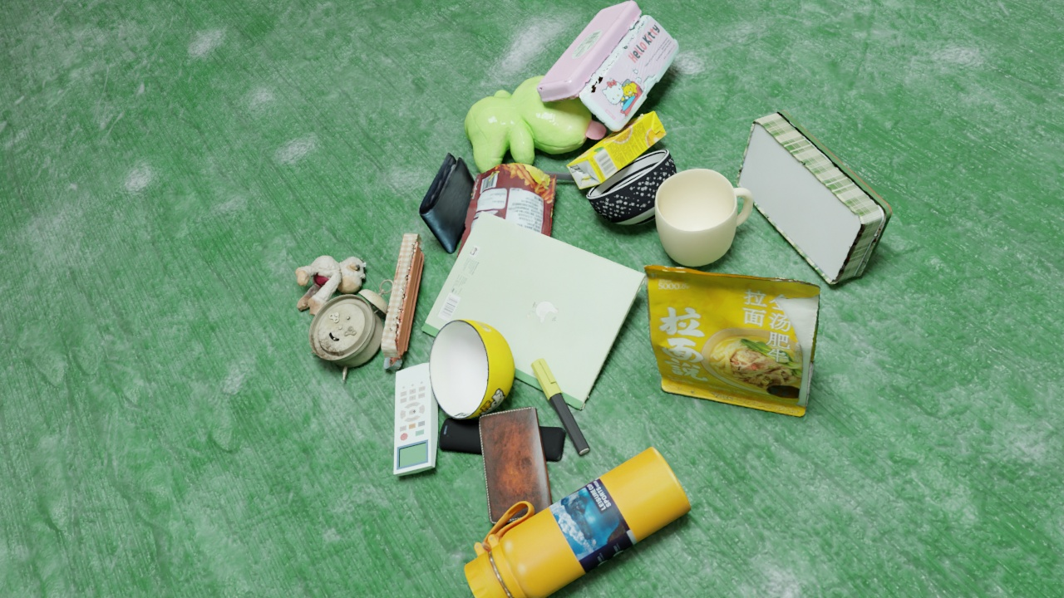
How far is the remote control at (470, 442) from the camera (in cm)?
89.4
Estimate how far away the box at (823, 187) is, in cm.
91.4
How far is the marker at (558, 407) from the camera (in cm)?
88.9
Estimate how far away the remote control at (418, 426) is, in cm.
93.0
